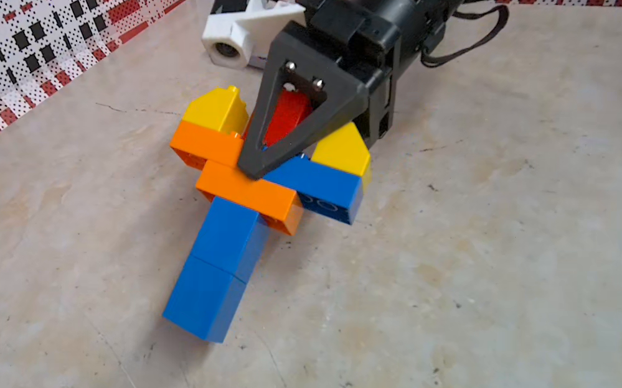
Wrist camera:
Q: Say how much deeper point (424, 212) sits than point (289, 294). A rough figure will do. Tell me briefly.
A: Measured from the camera, point (424, 212) sits behind point (289, 294) by 5 cm.
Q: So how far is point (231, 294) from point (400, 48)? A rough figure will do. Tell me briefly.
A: Straight-line distance, point (231, 294) to point (400, 48): 17 cm.
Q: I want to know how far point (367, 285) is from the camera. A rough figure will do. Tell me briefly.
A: The estimated depth of point (367, 285) from the camera is 31 cm.
